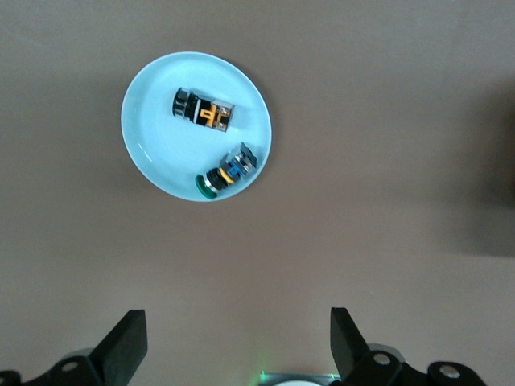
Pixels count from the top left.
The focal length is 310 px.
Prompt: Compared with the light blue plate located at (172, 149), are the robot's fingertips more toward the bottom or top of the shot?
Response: bottom

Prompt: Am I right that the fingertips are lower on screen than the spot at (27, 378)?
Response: no

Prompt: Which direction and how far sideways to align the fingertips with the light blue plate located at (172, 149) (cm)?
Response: left by 10.6 centimetres

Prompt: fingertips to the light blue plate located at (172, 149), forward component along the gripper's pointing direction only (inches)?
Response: 10.2 inches

